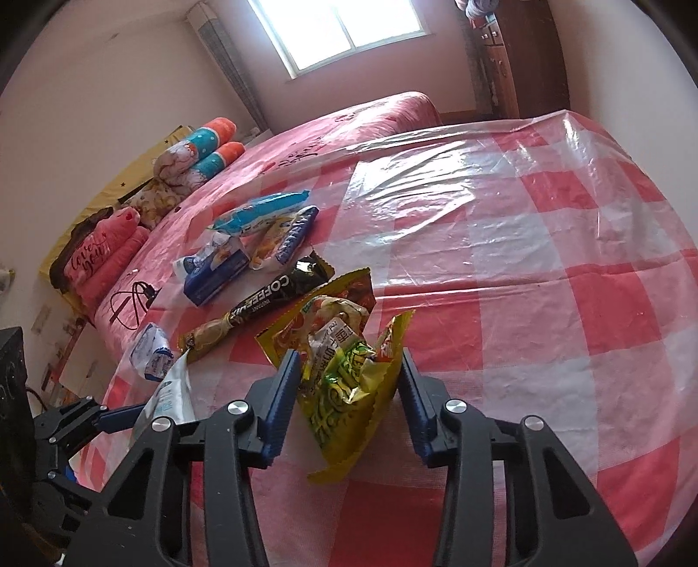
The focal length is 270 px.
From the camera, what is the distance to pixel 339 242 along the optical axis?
8.58 inches

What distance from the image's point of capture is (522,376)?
101 mm

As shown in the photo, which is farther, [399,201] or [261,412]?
[399,201]

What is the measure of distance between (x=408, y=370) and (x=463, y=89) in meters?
2.543

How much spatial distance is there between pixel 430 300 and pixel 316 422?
0.296 feet

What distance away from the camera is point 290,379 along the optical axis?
0.097 meters

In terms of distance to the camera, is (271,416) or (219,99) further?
(219,99)

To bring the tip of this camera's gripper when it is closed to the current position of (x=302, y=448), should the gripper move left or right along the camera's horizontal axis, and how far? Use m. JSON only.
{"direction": "left", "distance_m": 0.026}

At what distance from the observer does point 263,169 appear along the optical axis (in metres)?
0.941

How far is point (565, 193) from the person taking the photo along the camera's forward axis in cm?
15.1

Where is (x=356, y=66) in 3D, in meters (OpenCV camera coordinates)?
(0.041, -2.025, 1.830)

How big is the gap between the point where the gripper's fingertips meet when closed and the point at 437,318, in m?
0.051

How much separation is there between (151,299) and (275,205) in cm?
29.5

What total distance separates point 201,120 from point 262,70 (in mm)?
831

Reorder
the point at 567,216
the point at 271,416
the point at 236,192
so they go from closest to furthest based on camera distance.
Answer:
the point at 271,416 → the point at 567,216 → the point at 236,192

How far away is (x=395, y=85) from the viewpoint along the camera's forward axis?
73.83 inches

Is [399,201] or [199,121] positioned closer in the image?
[399,201]

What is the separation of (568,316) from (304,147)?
1.042 meters

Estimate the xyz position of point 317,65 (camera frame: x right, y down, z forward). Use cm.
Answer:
(-32.7, -216.6, 191.4)

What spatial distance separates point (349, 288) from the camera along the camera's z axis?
0.443ft

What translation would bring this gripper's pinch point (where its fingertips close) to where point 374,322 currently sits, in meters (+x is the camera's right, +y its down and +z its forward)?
(0.012, -0.018, 0.025)

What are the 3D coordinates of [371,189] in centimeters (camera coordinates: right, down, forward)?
(1.9, -9.9, 25.6)

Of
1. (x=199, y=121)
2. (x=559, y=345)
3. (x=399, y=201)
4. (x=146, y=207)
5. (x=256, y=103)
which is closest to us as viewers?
(x=559, y=345)

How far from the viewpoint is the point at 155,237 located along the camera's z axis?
1248 millimetres

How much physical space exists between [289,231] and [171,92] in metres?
2.938

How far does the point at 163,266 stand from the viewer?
79.0 centimetres

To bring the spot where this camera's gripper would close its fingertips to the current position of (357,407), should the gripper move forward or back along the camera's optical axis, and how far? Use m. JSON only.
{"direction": "back", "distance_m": 0.036}
